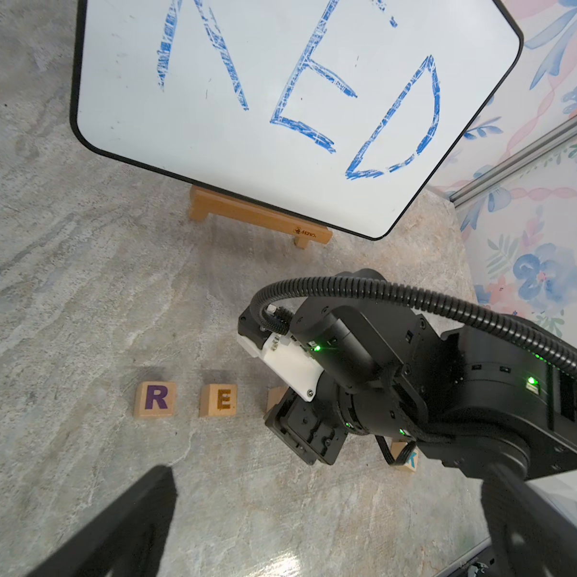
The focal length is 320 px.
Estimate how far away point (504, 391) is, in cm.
16.9
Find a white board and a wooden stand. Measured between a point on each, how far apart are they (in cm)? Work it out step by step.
White board: at (307, 106), depth: about 34.8 cm
Wooden stand: at (207, 201), depth: about 36.5 cm
Gap across the image: about 14.5 cm
Depth gap = 36.5 - 34.8 = 1.7 cm
Total distance = sqrt(gap across the image^2 + depth gap^2) = sqrt(14.5^2 + 1.7^2) = 14.6 cm
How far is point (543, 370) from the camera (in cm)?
17.9
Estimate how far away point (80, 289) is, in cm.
31.1
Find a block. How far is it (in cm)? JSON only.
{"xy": [156, 395], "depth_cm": 29.9}
